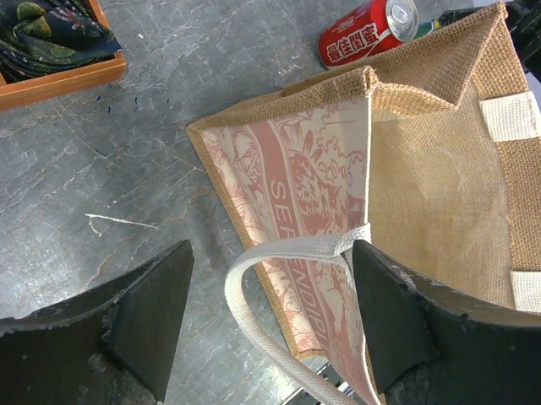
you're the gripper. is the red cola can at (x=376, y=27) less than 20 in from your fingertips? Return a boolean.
true
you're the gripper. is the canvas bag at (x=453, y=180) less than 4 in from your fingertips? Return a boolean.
false
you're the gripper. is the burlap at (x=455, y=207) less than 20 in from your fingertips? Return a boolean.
true
